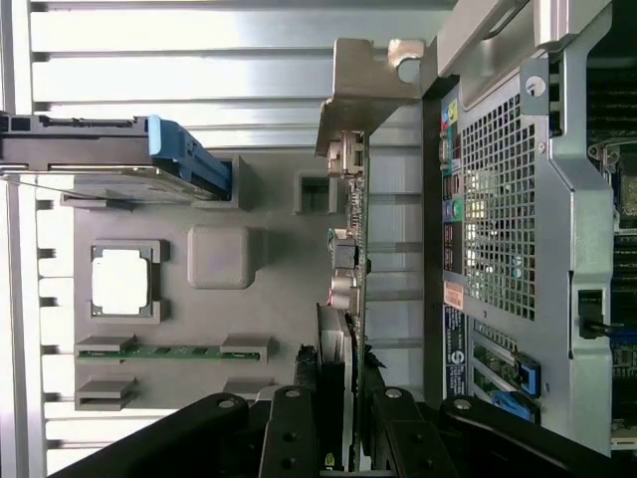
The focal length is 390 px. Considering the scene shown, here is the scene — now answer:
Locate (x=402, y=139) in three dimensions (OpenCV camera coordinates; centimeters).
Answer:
(6.9, -8.5, 32.0)

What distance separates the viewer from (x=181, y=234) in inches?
12.29

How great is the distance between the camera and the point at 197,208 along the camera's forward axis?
307 millimetres

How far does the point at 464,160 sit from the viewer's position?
0.859ft

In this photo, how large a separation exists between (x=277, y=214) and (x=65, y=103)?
0.20 m

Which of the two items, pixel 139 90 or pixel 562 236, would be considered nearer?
pixel 562 236

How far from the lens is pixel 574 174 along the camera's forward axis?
0.16 m

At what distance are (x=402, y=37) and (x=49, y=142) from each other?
26.9 cm

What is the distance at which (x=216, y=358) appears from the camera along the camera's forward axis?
290 millimetres

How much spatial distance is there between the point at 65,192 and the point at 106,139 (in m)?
0.12

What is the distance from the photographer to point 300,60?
1.044ft

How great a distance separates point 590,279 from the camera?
0.504 ft

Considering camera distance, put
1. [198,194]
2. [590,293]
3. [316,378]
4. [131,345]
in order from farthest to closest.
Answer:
[131,345] → [198,194] → [590,293] → [316,378]

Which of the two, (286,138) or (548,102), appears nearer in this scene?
(548,102)

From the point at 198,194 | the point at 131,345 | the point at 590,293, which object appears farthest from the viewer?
the point at 131,345

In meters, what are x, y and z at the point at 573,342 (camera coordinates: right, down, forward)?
(0.102, 0.039, 0.155)

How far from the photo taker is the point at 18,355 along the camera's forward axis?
0.32m

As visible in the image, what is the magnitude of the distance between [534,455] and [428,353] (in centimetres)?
23.9

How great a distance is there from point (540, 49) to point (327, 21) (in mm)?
199

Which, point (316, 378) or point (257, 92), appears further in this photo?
point (257, 92)

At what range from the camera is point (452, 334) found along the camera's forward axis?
0.31 m

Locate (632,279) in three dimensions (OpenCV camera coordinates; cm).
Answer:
(24.6, 2.8, 30.3)

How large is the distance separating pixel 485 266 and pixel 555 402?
87mm
